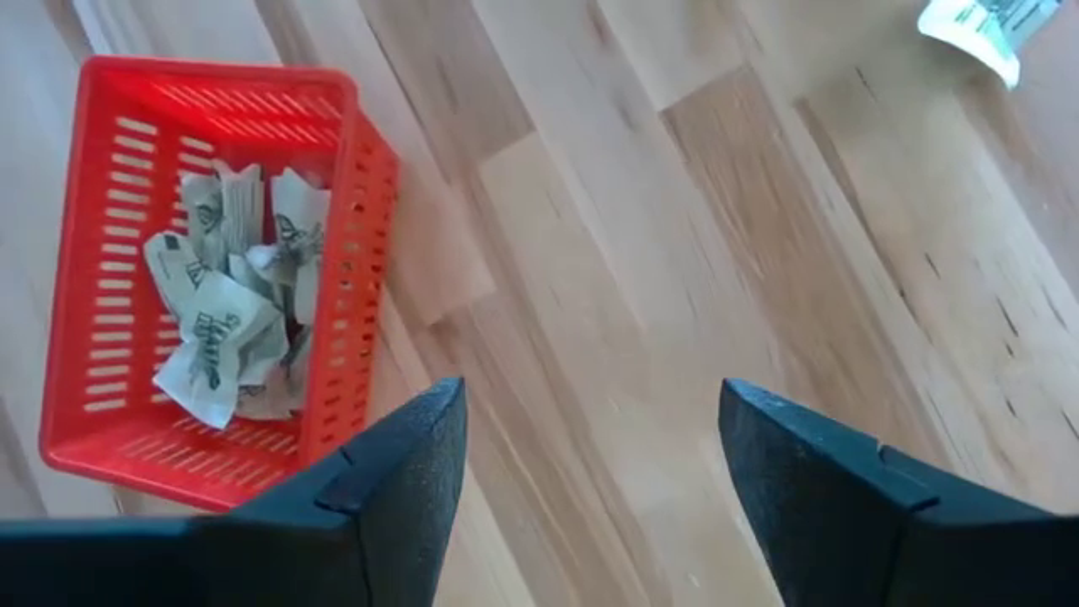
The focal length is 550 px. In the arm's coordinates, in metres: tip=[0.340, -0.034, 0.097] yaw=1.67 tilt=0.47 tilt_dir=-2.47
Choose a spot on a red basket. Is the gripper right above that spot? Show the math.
Red basket: pixel (171, 115)
Where the gripper would land: (648, 363)
Error right in the image ~ -0.190 m
Error up in the image ~ 0.100 m
Image right, in the arm's axes = (cos(yaw), sin(yaw)) = (cos(1.67), sin(1.67)) = (-0.099, 0.995)
Image up, in the arm's axes = (-sin(yaw), cos(yaw)) = (-0.995, -0.099)
Move = error right * image right + error up * image up = -0.190 * (-0.099, 0.995) + 0.100 * (-0.995, -0.099) = (-0.081, -0.199) m
Target = tip + move = (0.340, -0.034) + (-0.081, -0.199) = (0.259, -0.233) m
Distance to move = sqrt((-0.081)**2 + (-0.199)**2) = 0.215 m
Lined up (within 0.02 m)? 0.215 >= 0.02, so no
